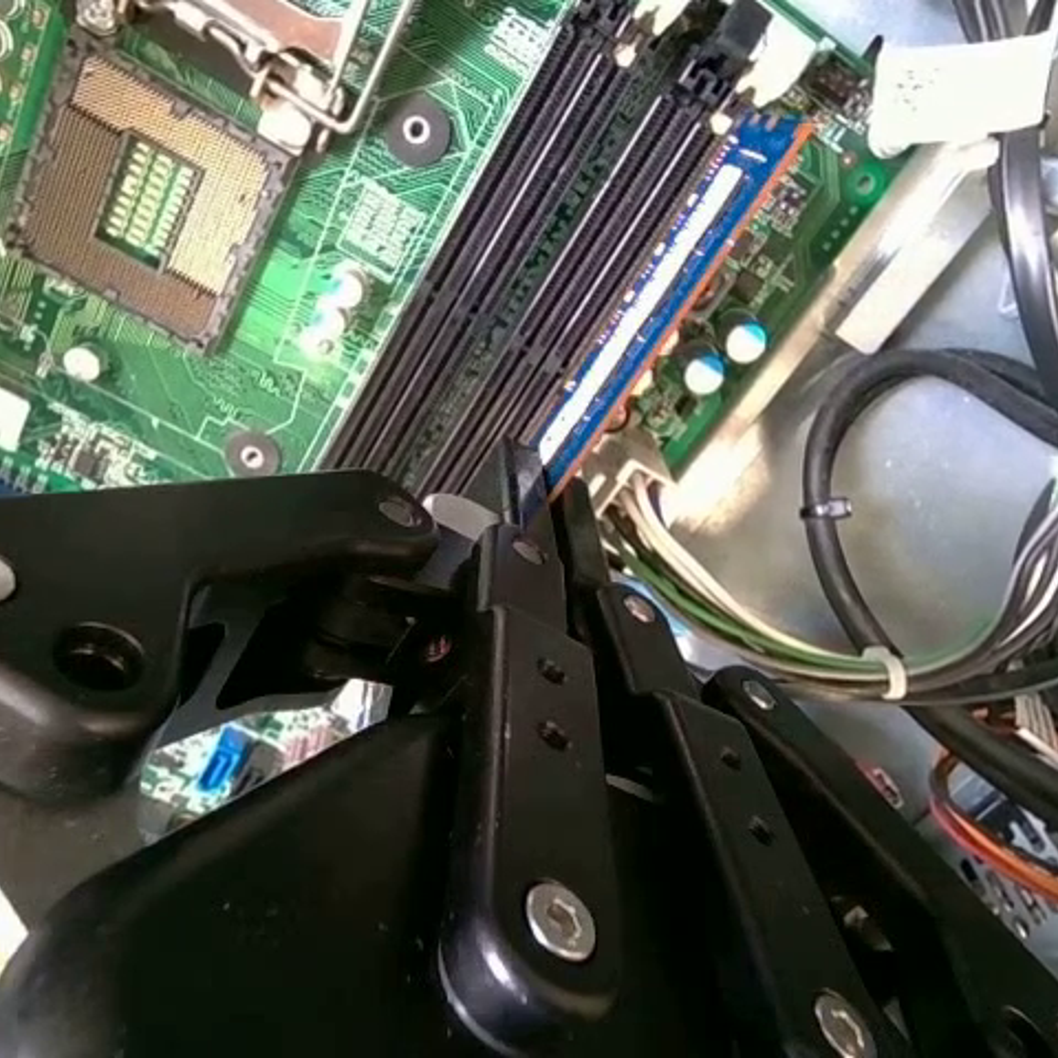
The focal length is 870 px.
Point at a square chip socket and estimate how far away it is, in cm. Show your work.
Location: (148, 197)
Endpoints: (91, 289), (190, 102)
Span in pixels = √((190 − 91)² + (289 − 102)²) = 212 px
Real span ≈ 4.1 cm
Depth = focal length × real span / span in pixels = 870 × 4.1 / 212 = 16.8 cm
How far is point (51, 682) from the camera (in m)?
0.066
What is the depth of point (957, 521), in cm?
20.8
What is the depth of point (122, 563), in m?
0.080
